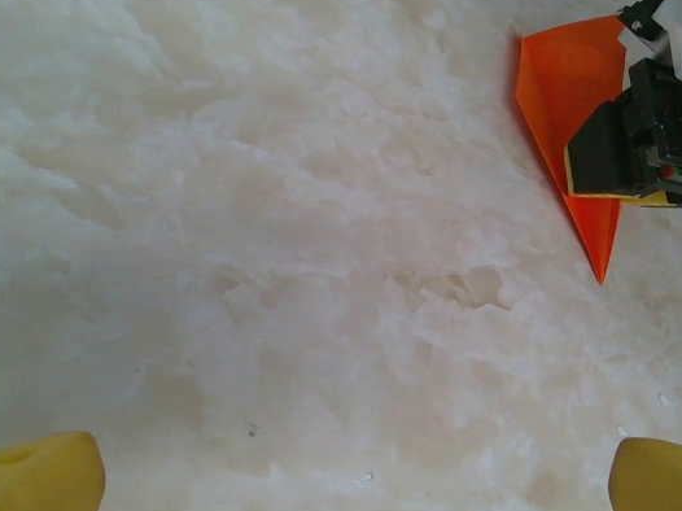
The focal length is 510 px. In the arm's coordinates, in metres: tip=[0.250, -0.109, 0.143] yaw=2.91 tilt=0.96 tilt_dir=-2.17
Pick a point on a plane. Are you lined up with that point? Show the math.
Plane: at (567, 90)
Going straight down, the gripper lands at: (202, 480)
Offset right in the picture ~ 0.221 m
Offset up in the picture ~ 0.268 m
Picture right, in the arm's axes = (cos(yaw), sin(yaw)) = (cos(2.91), sin(2.91)) = (-0.973, 0.230)
Picture up, in the arm's axes = (-sin(yaw), cos(yaw)) = (-0.230, -0.973)
Move = offset right * picture right + offset up * picture up = 0.221 * (-0.973, 0.230) + 0.268 * (-0.230, -0.973) = (-0.277, -0.210) m
Target = tip + move = (0.250, -0.109) + (-0.277, -0.210) = (-0.027, -0.319) m
Distance to move = sqrt((-0.277)**2 + (-0.210)**2) = 0.348 m
Lined up (within 0.02 m)? 0.348 >= 0.02, so no
